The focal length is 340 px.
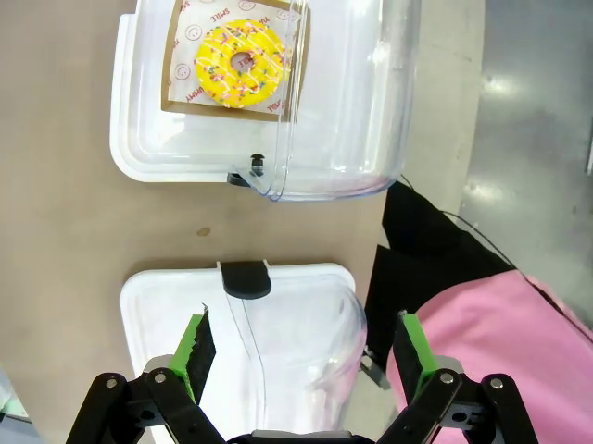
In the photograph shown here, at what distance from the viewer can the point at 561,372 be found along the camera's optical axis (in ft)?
1.140

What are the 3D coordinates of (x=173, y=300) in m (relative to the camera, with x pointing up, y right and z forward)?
(-0.088, -0.156, 0.397)

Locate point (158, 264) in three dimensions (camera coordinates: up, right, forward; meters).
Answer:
(-0.042, -0.170, 0.386)

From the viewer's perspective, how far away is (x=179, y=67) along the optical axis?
0.307 m

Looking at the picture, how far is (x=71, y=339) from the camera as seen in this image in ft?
1.246

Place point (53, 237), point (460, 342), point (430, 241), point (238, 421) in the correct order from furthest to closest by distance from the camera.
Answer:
point (430, 241)
point (238, 421)
point (460, 342)
point (53, 237)

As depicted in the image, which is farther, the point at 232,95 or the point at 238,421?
the point at 238,421

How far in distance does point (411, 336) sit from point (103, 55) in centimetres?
38.0

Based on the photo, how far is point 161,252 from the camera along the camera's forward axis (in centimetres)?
38.3

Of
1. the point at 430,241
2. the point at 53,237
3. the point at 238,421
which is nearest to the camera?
the point at 53,237

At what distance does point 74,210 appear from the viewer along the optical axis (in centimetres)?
33.2

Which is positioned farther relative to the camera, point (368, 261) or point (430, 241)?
point (430, 241)

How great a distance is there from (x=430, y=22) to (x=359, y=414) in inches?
92.42

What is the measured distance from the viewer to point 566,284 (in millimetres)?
2492

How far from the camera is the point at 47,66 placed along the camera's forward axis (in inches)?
10.45

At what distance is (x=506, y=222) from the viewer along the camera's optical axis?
1.853m

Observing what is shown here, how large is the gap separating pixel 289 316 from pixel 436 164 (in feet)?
4.440

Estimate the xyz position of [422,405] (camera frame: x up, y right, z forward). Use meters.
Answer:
(-0.049, 0.035, 0.080)

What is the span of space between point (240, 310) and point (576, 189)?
290.2 cm

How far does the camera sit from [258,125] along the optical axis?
1.167 ft

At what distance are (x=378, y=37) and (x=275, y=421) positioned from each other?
623 mm

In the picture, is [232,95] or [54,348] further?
[54,348]

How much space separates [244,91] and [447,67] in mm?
1461
